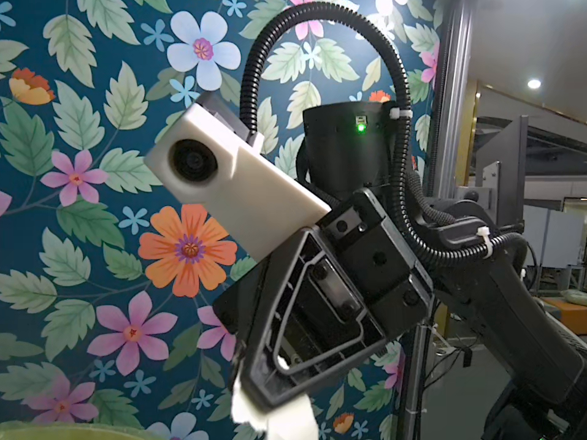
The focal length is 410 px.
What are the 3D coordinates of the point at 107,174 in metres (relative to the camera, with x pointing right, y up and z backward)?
(-0.213, 0.048, -0.542)

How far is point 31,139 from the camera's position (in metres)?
0.515

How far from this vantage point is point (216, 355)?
60.2cm

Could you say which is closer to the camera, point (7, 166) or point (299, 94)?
point (7, 166)

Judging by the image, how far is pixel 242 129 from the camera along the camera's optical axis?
0.753 ft

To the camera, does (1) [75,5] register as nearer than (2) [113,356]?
Yes

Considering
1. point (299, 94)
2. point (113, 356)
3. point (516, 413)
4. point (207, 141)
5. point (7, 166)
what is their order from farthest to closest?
point (299, 94) → point (113, 356) → point (7, 166) → point (516, 413) → point (207, 141)

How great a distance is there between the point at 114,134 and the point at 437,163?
1.564 feet

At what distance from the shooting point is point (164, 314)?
0.574 m

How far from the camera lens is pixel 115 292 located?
1.813 ft

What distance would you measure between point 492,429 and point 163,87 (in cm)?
52.9

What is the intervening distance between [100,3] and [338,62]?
29.9 centimetres

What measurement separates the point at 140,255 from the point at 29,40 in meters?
0.242

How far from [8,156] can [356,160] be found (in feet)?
1.362

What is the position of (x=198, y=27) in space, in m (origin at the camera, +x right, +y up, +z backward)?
(-0.112, 0.224, -0.563)

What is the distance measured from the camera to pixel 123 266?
0.554m

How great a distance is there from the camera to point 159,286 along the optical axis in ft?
1.867

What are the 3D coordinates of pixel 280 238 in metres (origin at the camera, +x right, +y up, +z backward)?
(-0.006, -0.010, -0.234)

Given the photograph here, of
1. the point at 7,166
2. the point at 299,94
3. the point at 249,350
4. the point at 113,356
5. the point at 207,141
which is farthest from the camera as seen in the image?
the point at 299,94

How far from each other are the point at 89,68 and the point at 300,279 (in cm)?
44.6

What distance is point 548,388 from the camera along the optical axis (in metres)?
0.313

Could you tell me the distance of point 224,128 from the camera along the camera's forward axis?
21.3 centimetres

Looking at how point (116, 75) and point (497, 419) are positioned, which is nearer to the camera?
point (497, 419)
